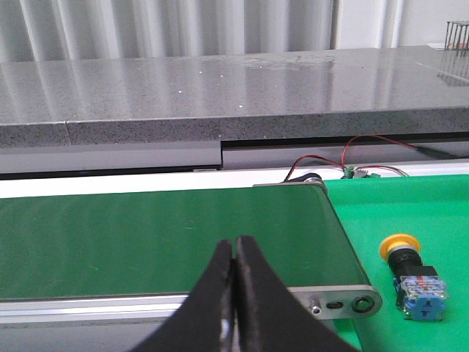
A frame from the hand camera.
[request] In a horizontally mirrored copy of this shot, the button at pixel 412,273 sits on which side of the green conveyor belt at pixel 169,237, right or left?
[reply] left
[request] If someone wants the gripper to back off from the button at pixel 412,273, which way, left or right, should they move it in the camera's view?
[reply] left
